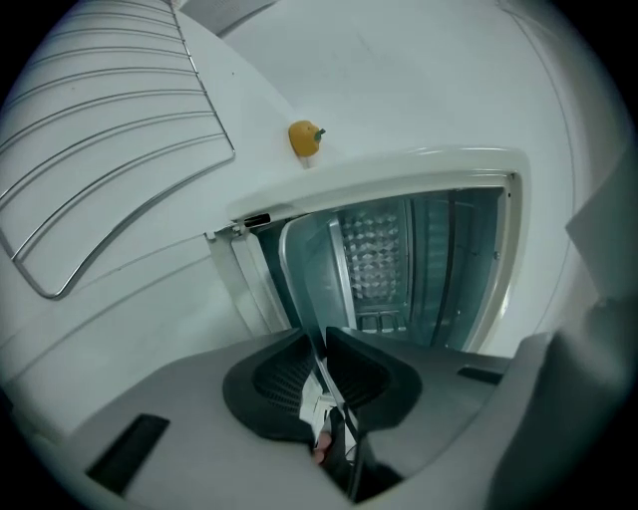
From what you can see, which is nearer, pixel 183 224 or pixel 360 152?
pixel 183 224

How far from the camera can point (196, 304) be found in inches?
3.84

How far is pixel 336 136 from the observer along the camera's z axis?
1.288 ft

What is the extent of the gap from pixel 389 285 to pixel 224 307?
0.380 m

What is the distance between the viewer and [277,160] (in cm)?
26.1

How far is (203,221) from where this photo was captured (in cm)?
11.4

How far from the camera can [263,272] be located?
141mm

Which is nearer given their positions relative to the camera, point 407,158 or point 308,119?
point 407,158

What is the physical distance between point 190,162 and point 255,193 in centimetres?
7.9

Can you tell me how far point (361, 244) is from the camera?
1.161ft

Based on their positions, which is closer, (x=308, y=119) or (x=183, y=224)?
(x=183, y=224)

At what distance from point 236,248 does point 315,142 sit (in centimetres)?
37.0

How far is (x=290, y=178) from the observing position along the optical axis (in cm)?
9.4

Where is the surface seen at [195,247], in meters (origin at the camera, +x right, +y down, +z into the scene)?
(-0.099, -0.007, 0.103)

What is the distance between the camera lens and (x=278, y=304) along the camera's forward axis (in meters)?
0.154

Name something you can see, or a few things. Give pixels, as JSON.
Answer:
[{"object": "table", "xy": [419, 80]}]

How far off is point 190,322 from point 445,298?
282 millimetres

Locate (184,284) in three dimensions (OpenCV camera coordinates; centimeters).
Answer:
(-10.0, 2.2, 9.1)
